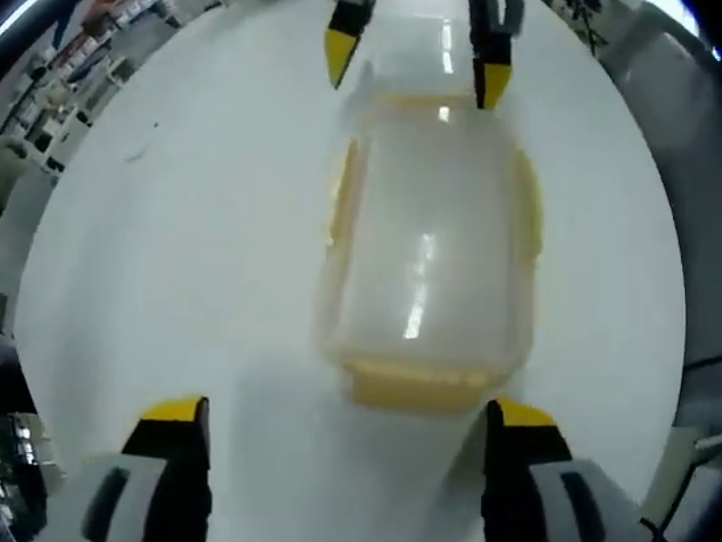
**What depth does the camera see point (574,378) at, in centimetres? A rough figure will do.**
11 cm

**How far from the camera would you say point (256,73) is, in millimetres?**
253 mm

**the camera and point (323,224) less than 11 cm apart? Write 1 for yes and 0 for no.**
0

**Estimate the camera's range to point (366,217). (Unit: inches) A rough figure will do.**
6 in

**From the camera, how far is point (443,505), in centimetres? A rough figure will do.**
10 cm

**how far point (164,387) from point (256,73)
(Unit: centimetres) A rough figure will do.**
33 cm

